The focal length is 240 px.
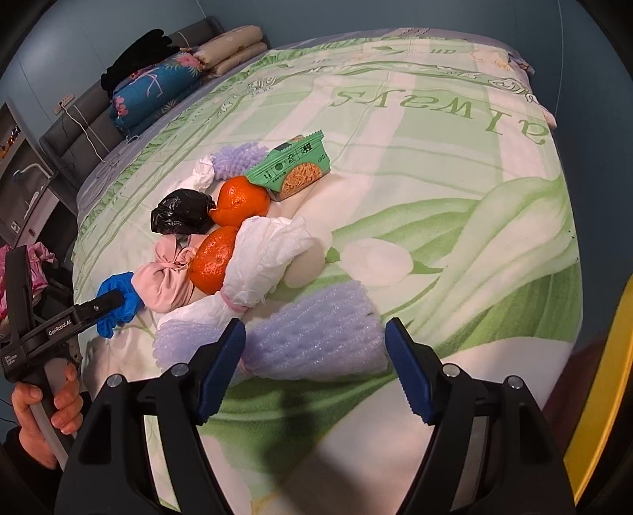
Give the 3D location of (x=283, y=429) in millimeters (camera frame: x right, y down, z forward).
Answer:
(-20, 103, 119)

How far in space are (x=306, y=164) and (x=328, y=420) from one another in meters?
0.203

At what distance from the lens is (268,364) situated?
0.116 m

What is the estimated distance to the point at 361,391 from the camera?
0.400ft

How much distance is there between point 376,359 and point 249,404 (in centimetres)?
8.8

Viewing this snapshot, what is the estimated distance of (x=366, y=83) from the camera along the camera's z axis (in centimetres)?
33.8

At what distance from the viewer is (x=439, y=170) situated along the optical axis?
0.193 m

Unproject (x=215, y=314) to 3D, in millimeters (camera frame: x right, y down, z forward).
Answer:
(-71, 40, 159)

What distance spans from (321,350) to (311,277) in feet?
0.227

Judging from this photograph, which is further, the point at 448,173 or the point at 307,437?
the point at 448,173

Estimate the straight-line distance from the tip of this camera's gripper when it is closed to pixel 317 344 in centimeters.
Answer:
1.6

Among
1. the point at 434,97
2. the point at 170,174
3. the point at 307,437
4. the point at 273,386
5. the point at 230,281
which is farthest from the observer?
the point at 170,174

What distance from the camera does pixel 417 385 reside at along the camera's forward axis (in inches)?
2.93

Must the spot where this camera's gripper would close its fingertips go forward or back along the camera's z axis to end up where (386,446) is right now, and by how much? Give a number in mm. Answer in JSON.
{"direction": "back", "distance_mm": 30}

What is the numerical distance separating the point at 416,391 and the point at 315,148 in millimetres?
204

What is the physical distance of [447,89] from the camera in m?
0.270

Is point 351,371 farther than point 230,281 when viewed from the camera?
No

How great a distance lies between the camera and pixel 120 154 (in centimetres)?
98.7

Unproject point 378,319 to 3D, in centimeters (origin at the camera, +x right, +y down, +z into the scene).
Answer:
(3.2, 3.2, 12.1)

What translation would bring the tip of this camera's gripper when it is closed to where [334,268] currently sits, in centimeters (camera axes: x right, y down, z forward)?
(1.2, -2.8, 4.5)

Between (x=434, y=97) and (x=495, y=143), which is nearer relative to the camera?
(x=495, y=143)

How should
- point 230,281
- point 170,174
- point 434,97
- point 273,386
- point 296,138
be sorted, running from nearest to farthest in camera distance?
1. point 273,386
2. point 230,281
3. point 296,138
4. point 434,97
5. point 170,174

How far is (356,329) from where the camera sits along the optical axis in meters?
0.115

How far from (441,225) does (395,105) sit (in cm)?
21.5

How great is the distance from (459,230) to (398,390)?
0.391ft

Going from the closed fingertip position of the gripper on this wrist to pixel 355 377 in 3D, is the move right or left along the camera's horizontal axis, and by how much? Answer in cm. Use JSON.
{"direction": "right", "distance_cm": 2.2}

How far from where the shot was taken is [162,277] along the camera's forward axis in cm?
17.6
